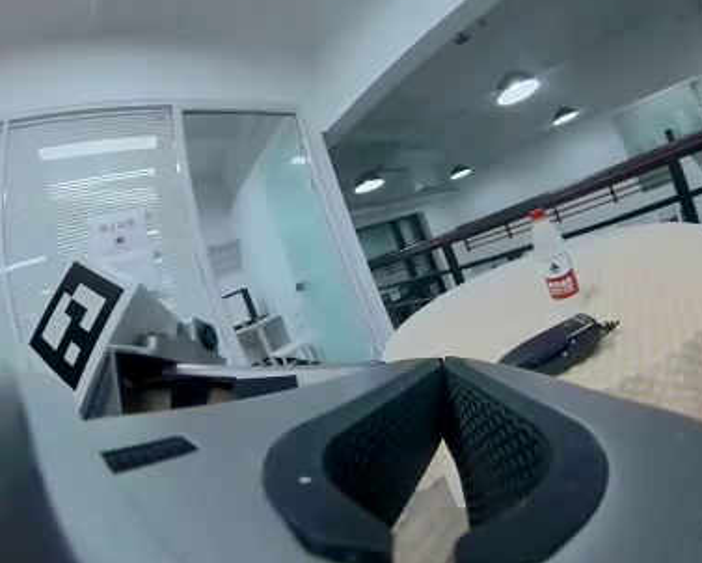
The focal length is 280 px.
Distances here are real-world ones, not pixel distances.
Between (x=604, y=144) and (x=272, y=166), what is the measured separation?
236.38 inches

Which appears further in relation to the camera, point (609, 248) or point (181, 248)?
point (181, 248)

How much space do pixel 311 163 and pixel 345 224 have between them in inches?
21.99

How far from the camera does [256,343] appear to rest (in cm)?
191.4

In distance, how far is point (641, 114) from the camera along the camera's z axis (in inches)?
114.87

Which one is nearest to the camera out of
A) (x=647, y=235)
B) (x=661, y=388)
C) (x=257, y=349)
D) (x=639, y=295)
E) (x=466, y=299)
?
(x=661, y=388)

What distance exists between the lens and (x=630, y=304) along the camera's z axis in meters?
0.346

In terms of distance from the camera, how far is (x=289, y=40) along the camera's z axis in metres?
2.111

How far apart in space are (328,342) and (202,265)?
1.361 m

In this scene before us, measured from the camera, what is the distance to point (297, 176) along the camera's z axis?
2288mm

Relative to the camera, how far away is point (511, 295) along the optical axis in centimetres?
73.9

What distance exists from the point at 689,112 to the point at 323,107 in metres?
6.742

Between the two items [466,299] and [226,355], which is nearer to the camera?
[466,299]

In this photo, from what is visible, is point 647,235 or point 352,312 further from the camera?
point 352,312

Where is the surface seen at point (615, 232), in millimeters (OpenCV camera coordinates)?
(940, -140, 709)

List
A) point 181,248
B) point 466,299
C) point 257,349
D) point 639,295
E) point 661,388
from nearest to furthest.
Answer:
point 661,388
point 639,295
point 466,299
point 181,248
point 257,349

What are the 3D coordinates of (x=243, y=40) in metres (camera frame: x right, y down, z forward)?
(-1.076, -1.930, 1.910)

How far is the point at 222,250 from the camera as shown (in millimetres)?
1919

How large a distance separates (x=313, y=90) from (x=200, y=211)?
1.431 meters

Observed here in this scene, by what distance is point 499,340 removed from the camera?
0.532 m

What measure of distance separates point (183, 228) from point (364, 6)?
78.32 inches

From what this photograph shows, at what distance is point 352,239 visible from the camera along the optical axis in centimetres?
223.3

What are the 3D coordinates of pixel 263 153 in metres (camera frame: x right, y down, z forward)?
(-0.739, -0.971, 2.152)
